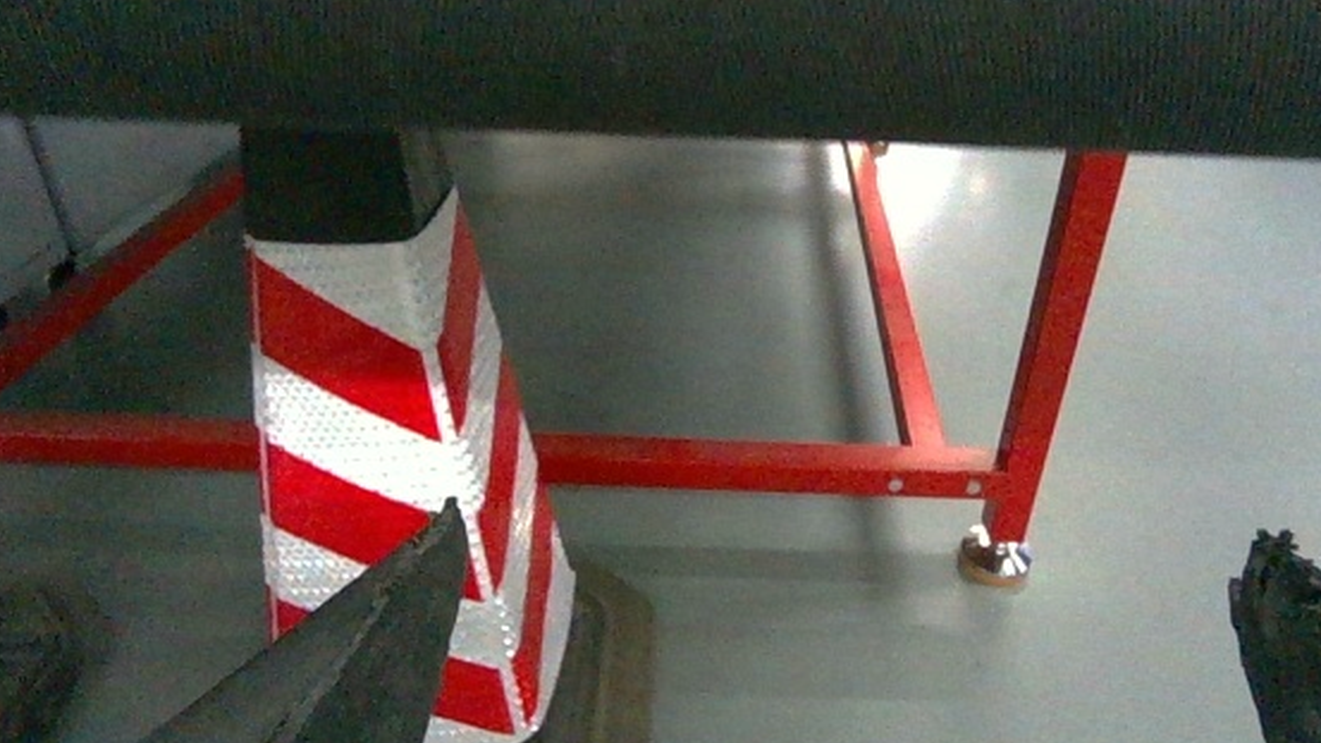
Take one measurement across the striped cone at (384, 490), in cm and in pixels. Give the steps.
Actual span ~ 19.8 cm
Edge pixels: (263, 518), (533, 457)
Span in pixels = sqrt((533 - 263)**2 + (518 - 457)**2) = 277 px
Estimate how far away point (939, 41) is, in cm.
14.9
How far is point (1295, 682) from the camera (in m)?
0.089
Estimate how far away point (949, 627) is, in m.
0.974
